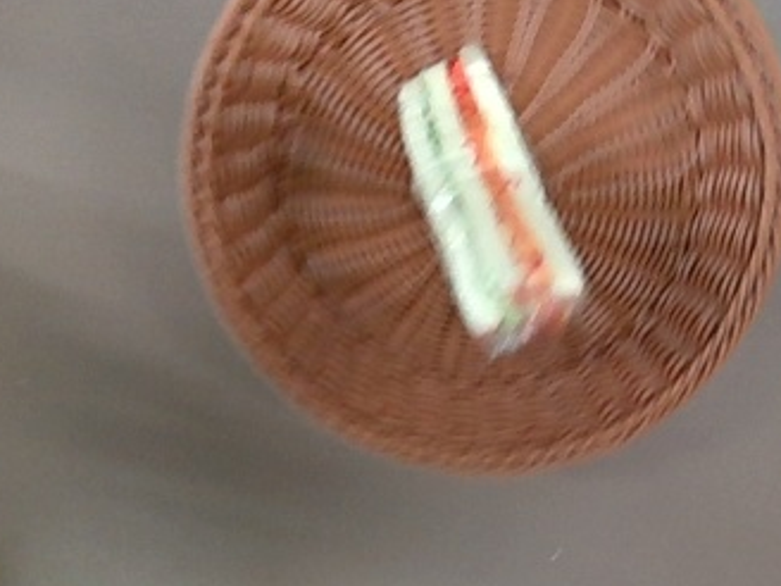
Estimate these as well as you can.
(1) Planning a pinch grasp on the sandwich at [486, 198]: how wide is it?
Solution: 5.2 cm
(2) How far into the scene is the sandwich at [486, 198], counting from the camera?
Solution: 40.4 cm
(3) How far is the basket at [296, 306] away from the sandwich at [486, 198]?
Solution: 14.4 cm
